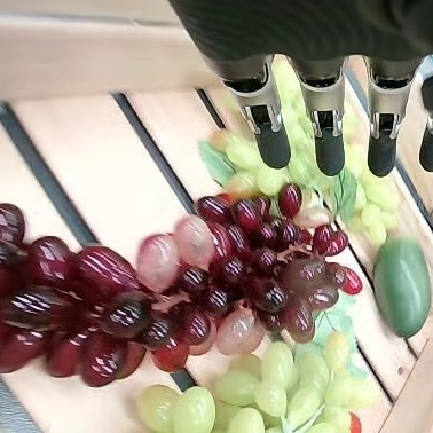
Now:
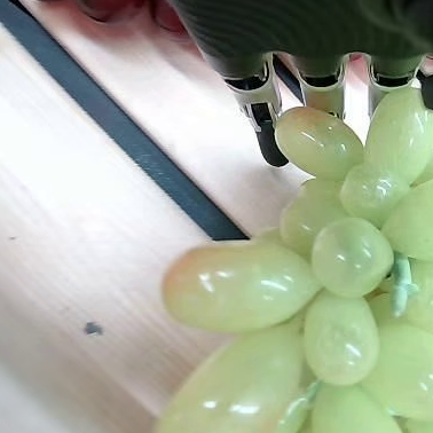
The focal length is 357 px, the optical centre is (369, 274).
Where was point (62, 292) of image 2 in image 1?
out of view
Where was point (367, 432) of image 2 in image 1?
out of view
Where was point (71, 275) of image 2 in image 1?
out of view
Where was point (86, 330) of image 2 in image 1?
out of view
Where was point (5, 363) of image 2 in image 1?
out of view
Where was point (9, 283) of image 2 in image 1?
out of view
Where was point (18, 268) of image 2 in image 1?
out of view
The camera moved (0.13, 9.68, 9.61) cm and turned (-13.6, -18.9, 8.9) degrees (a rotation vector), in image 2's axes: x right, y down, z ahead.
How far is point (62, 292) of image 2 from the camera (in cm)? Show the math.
Same point in image 1: out of view, so can't triangulate
Depth by eye ~ 14.1 cm
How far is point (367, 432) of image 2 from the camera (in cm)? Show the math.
Same point in image 1: out of view, so can't triangulate
Depth by eye ~ 10.9 cm
